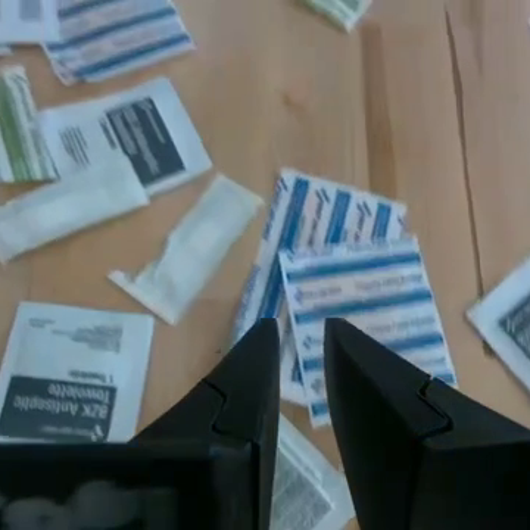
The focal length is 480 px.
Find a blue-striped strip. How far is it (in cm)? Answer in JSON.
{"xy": [417, 296], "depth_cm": 18.9}
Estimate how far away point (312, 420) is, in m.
0.173
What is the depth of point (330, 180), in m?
0.200
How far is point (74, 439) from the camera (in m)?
0.162
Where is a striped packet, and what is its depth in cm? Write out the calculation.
Location: (122, 34)
Endpoints: (58, 42), (192, 42)
Span in pixels = 192 - 58 = 134 px
Real span ≈ 5.6 cm
Distance = focal length · real span / span in pixels = 480 · 5.6 / 134 = 20.1 cm
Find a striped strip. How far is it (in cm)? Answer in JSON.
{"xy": [273, 296], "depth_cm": 18.3}
